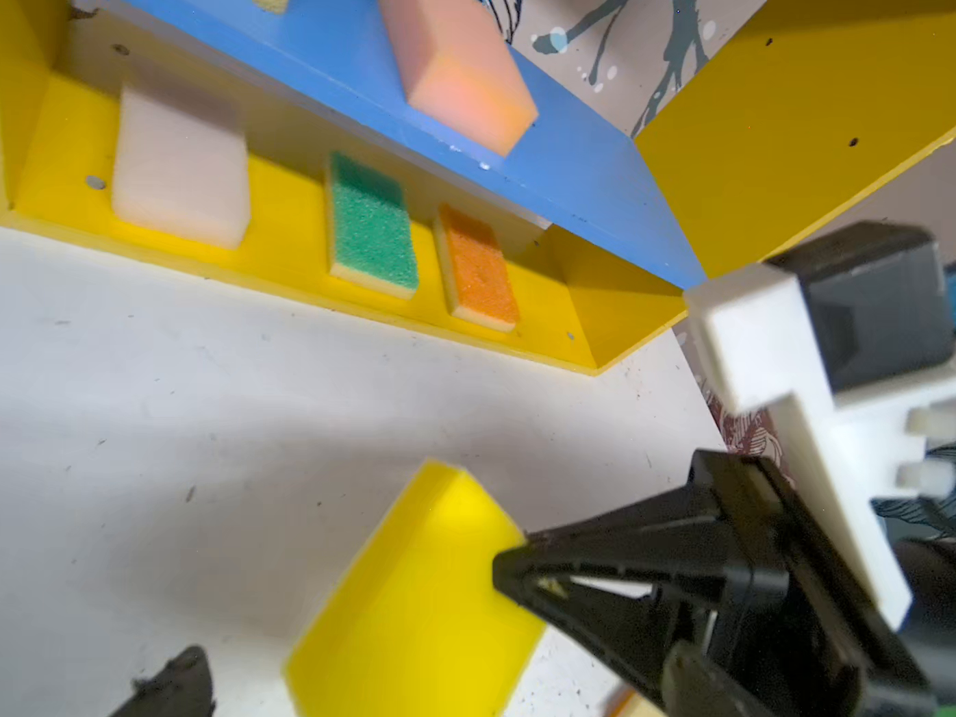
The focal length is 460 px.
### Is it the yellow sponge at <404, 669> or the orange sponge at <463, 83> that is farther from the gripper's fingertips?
orange sponge

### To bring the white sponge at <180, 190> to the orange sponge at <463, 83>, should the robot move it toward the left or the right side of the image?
right

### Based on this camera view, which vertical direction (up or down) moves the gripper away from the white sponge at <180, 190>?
down

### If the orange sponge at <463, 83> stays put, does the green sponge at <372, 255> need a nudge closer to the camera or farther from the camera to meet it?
closer

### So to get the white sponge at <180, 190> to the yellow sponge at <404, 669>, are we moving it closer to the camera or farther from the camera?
closer

